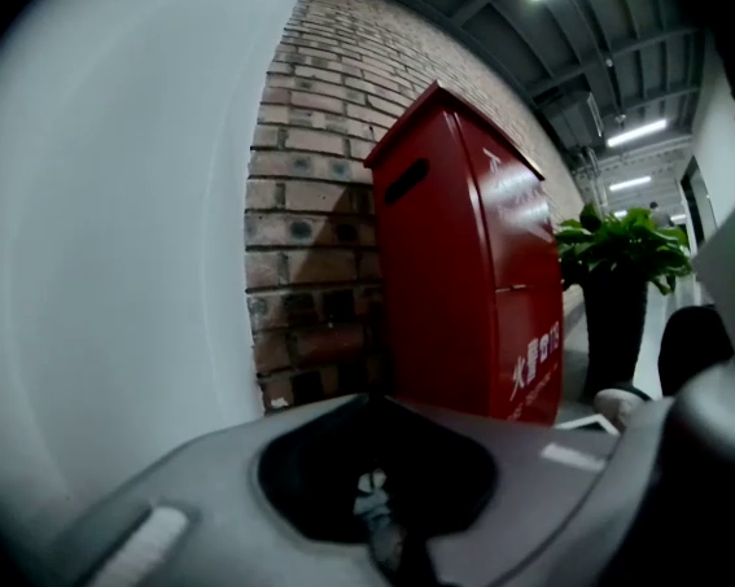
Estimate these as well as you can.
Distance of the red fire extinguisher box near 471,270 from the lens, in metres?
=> 0.181
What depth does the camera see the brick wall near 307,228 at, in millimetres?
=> 296
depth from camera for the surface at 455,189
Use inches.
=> 7.3
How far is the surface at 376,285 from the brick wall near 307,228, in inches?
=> 5.9
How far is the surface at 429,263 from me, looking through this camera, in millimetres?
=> 232
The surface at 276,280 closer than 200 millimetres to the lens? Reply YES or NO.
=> NO
